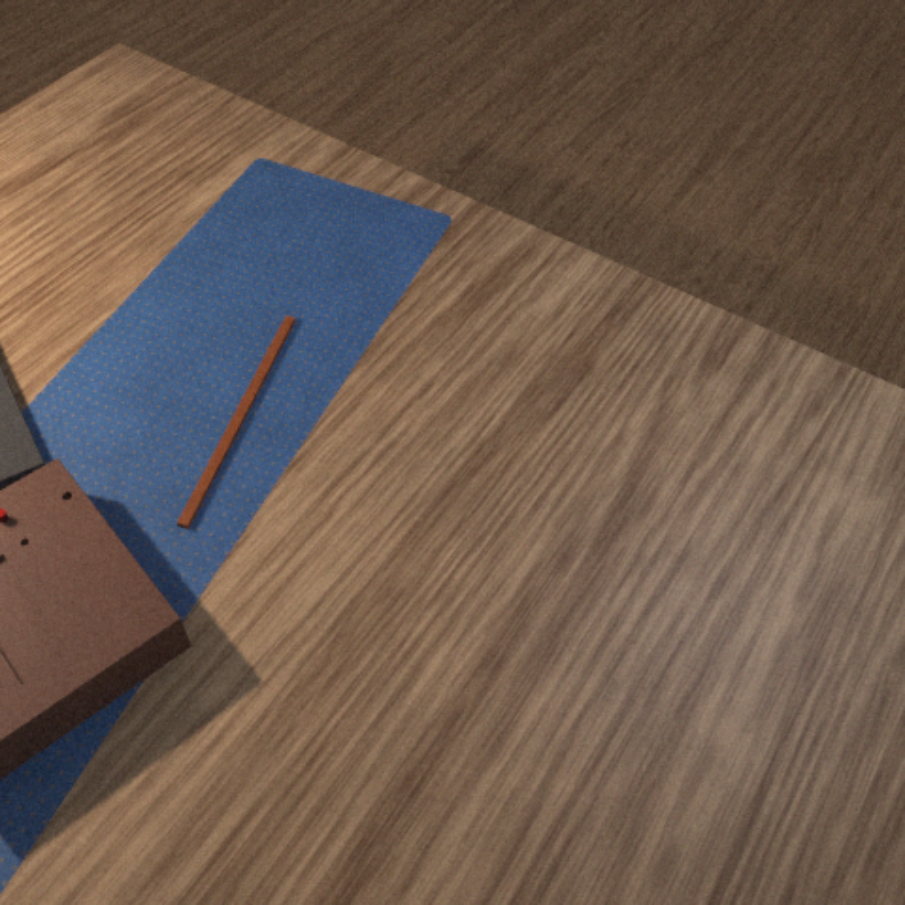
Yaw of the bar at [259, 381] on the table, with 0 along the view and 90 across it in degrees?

10

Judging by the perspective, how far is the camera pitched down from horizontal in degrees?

53

